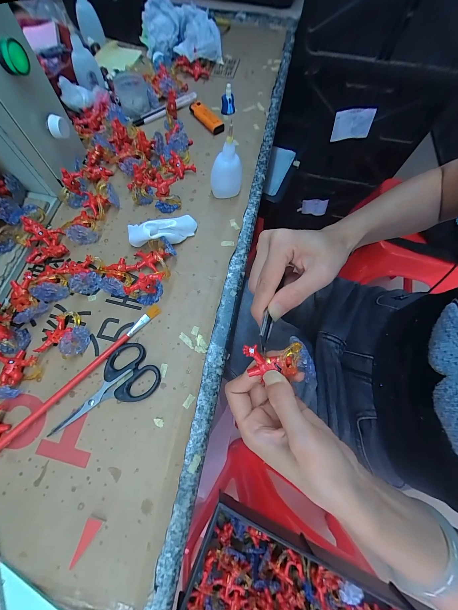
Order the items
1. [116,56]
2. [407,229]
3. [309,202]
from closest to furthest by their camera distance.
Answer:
1. [407,229]
2. [116,56]
3. [309,202]

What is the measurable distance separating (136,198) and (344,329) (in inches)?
14.63

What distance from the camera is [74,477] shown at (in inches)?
9.21

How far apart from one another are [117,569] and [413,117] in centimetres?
108.6

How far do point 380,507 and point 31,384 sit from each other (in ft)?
1.171

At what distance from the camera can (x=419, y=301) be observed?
365 millimetres

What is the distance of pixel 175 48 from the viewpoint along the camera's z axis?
513 mm

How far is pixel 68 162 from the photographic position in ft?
1.158

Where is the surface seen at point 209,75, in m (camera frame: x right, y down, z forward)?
(-0.043, -0.476, 0.505)

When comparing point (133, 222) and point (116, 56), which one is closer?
point (133, 222)

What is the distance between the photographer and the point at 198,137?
0.430m

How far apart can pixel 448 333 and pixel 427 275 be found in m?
0.575

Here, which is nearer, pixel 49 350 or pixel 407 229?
pixel 49 350

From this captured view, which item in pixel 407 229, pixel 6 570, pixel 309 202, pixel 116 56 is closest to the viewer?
pixel 6 570

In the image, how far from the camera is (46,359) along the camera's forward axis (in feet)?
0.908

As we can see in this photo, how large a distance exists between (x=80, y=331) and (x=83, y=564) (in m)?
0.221

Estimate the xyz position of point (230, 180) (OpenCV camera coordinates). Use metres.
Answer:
(0.001, -0.178, 0.349)

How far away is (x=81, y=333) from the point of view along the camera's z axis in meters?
0.275

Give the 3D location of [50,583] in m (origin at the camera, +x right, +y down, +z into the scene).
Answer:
(-0.161, 0.251, 0.203)

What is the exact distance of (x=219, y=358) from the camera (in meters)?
0.293

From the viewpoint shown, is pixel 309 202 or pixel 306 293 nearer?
pixel 306 293

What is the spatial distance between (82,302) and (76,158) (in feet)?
0.756

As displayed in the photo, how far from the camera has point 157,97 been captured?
457mm
